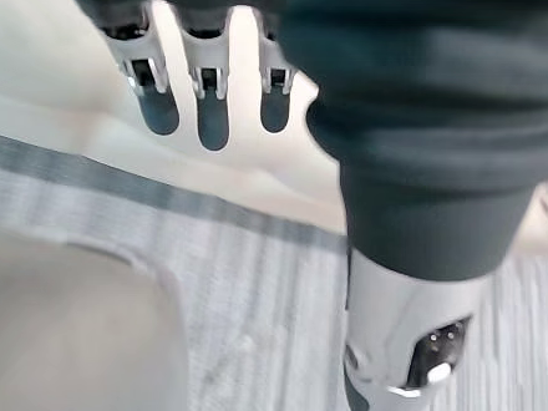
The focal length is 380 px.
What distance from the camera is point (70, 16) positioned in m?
0.319

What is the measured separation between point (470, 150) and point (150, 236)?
0.634 m

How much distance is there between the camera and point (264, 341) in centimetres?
73.6

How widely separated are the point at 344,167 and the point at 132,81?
0.354ft

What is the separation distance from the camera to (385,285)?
0.275 feet

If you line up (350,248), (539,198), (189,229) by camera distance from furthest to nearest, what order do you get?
(189,229) → (539,198) → (350,248)

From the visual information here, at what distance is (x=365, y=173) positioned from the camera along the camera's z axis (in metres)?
0.072

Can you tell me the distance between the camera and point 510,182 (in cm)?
6.6

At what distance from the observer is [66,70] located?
370 mm

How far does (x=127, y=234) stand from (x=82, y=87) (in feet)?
0.960

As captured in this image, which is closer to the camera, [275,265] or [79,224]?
[79,224]

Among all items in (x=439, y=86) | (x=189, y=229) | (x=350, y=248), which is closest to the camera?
(x=439, y=86)

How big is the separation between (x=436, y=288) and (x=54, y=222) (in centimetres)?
60.8

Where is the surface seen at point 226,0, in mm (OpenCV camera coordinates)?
(-9, -38, 70)

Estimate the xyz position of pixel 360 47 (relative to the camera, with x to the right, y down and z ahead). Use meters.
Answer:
(0.013, -0.024, 0.057)

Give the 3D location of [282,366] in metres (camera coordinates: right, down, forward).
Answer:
(0.015, 0.324, 0.748)

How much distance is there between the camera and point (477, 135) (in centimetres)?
6.5

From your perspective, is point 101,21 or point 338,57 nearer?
point 338,57

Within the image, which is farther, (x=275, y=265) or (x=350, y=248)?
(x=275, y=265)

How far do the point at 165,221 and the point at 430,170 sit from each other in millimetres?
639

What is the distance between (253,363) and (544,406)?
3.490 feet

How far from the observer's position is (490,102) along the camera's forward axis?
59 mm

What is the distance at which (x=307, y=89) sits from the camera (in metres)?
0.402
